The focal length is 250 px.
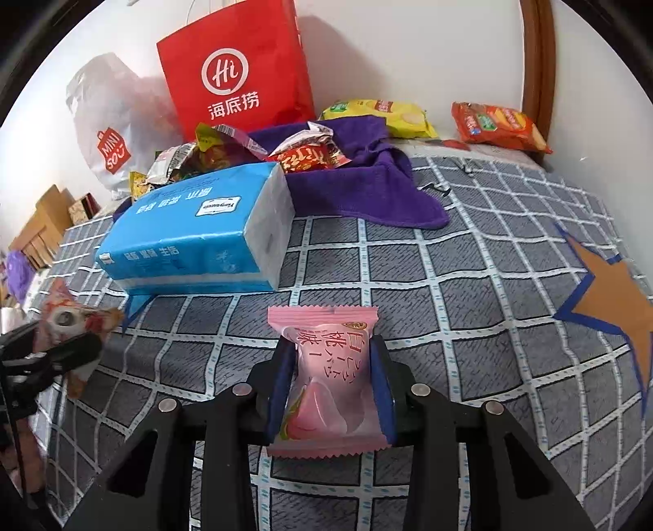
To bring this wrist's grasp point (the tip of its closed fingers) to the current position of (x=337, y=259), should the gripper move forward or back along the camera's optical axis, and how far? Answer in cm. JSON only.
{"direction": "forward", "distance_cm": 4.2}

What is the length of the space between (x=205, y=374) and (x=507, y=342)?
169 mm

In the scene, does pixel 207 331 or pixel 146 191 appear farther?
pixel 146 191

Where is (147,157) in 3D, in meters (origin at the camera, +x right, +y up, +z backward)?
(-0.342, 0.224, -0.338)

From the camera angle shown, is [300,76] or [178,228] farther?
[300,76]

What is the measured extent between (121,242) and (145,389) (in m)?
0.105

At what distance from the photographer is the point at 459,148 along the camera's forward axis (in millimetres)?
308

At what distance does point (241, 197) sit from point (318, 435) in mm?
128

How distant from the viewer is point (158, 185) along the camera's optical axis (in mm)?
219

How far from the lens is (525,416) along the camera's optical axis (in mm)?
79

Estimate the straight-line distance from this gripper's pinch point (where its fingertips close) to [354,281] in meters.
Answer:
0.046

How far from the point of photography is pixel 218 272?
5.59 inches

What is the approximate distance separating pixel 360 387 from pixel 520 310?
4.19 inches

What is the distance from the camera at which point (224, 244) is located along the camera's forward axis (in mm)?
123

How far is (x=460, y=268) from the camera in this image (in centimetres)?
14.8

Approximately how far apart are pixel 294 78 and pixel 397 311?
35.0 centimetres

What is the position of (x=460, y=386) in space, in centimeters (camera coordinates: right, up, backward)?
(6.2, -5.2, -10.1)

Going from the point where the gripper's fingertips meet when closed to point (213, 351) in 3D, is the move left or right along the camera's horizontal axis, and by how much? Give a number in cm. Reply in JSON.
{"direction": "left", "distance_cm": 7.0}

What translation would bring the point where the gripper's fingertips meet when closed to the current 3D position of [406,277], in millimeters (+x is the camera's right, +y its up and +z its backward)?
(46, 37, -24)

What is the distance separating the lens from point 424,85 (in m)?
0.352

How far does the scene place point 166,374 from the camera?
0.405 ft

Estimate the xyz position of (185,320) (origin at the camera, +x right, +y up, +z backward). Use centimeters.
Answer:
(-10.0, -2.9, -15.1)

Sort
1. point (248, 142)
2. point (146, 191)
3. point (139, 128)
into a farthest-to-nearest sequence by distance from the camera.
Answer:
point (139, 128) → point (248, 142) → point (146, 191)

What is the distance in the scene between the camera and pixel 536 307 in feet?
0.385

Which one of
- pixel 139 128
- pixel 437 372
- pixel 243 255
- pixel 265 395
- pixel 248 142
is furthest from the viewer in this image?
pixel 139 128

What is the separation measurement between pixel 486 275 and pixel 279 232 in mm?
142

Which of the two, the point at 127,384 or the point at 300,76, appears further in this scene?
the point at 300,76
